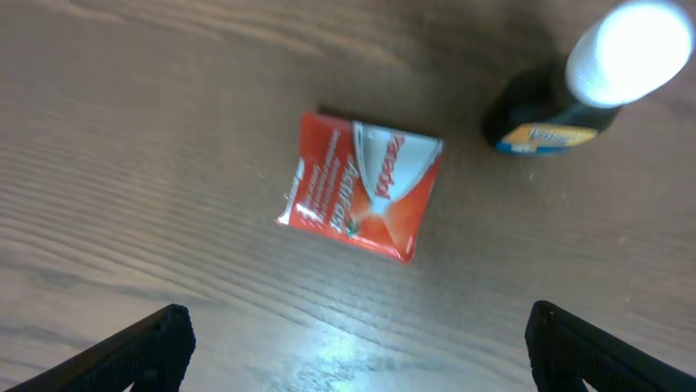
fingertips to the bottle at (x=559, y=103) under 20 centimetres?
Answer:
yes
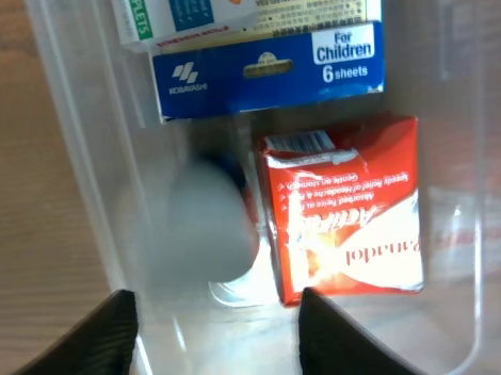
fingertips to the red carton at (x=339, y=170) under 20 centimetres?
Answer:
yes
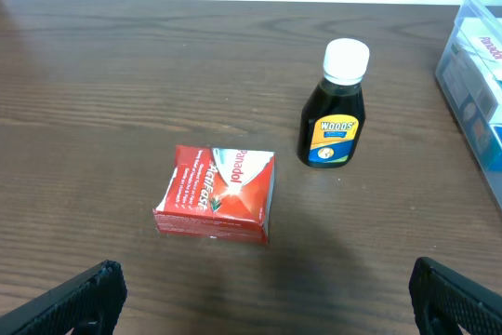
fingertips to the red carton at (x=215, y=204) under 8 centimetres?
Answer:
no
